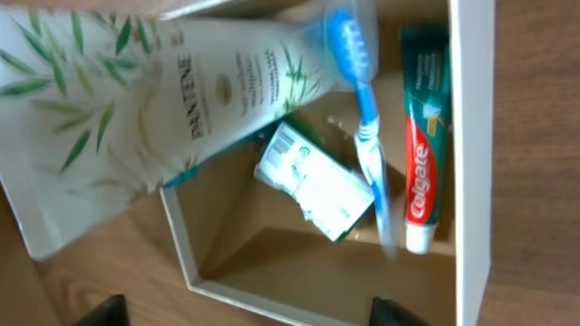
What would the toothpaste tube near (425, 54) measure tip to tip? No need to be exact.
I'd say 0.14 meters.

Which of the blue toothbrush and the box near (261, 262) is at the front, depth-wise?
Looks like the blue toothbrush.

